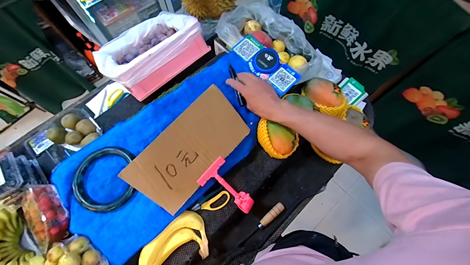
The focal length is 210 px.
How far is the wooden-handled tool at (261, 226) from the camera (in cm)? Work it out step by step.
Opposite edges: (237, 247), (283, 204)
Physical size across the view ≈ 18.6 cm
Apparent size = √((283 - 237)² + (247 - 204)²) = 63 px
Depth = focal length · physical size / apparent size = 210 · 18.6 / 63 = 62.0 cm
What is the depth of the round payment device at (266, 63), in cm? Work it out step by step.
Opposite edges: (253, 74), (276, 51)
Physical size across the view ≈ 9.6 cm
Apparent size = √((276 - 253)² + (74 - 51)²) = 33 px
Depth = focal length · physical size / apparent size = 210 · 9.6 / 33 = 61.1 cm
